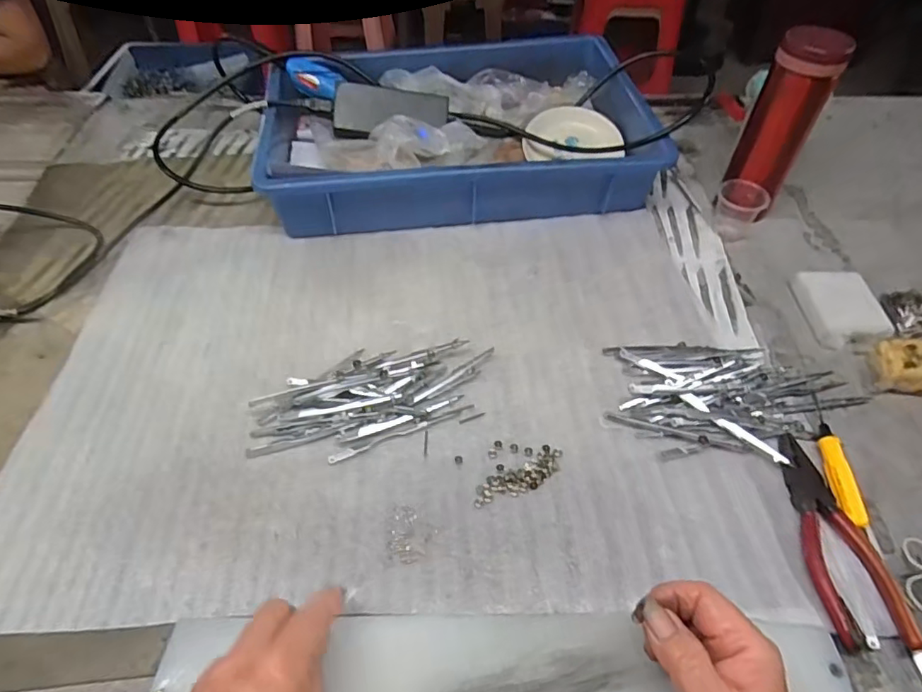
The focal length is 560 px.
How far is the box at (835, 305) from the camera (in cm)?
53.9
